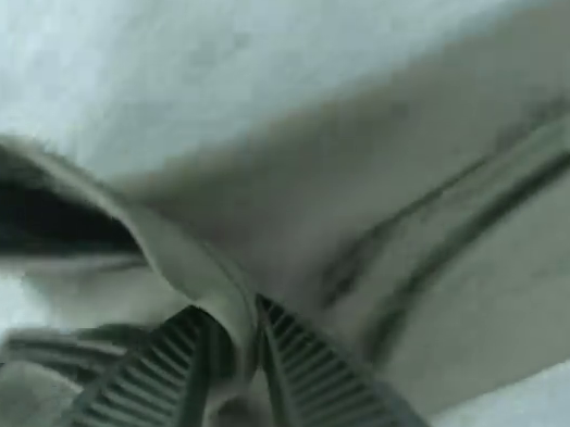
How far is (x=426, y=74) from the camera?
191 mm

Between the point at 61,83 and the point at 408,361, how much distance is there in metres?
0.168

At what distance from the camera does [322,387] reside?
0.304ft

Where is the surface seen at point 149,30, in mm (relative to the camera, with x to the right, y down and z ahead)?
(-50, -67, 181)

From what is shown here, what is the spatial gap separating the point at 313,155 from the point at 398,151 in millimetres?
32

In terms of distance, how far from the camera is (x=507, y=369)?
0.643 ft

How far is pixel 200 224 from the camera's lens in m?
0.183

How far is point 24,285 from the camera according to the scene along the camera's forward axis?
185 mm

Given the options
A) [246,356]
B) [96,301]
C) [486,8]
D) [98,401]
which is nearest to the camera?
[98,401]

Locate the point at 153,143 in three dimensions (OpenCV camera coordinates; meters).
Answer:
(-0.050, -0.026, 0.186)

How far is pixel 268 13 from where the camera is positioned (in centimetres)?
18.5

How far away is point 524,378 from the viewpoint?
206mm

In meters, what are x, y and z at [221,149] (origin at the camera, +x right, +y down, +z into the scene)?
(-0.024, -0.025, 0.188)

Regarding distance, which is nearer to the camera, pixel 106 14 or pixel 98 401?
pixel 98 401

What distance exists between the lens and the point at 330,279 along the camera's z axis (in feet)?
0.620

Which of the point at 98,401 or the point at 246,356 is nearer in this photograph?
the point at 98,401

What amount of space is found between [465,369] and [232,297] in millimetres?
118

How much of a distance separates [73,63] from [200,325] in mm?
121

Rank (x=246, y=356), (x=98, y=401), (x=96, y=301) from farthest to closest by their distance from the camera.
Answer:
(x=96, y=301), (x=246, y=356), (x=98, y=401)

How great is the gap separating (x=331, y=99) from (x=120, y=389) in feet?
0.444

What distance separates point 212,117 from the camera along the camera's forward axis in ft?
0.613

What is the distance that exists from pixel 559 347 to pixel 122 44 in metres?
0.204

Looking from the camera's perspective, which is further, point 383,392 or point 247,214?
point 247,214
